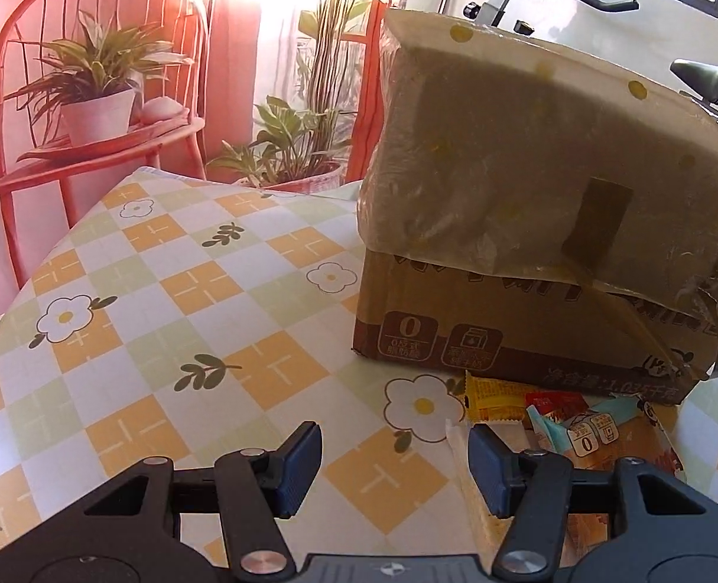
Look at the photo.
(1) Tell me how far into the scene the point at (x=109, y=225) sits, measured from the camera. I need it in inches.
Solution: 16.5
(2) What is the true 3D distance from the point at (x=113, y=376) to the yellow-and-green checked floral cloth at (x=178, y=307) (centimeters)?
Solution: 8.2
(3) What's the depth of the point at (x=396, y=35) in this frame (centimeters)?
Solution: 18.8
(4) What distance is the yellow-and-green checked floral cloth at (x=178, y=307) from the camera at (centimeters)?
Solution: 33.8
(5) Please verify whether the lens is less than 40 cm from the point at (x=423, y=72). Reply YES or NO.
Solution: YES
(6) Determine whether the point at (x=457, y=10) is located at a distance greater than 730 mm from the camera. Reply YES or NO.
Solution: YES
